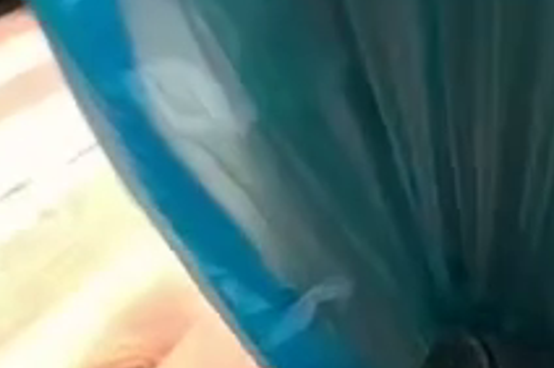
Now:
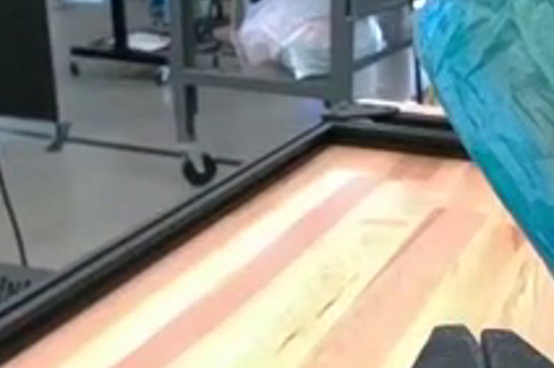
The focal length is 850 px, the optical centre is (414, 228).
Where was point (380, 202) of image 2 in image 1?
hidden
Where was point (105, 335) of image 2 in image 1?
out of view
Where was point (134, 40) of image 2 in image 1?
out of view
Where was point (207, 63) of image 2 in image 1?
out of view
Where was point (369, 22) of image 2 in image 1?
out of view
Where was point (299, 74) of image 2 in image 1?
out of view
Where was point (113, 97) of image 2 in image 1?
out of view
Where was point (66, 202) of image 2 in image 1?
out of view
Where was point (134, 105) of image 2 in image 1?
out of view
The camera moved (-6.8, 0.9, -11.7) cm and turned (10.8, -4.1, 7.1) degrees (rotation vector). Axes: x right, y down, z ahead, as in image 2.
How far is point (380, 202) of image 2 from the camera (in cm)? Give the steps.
Same point in image 1: hidden, so can't triangulate
Estimated depth ≈ 66.6 cm
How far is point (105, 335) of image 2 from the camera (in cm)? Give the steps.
Same point in image 1: out of view, so can't triangulate
Estimated depth ≈ 46.8 cm
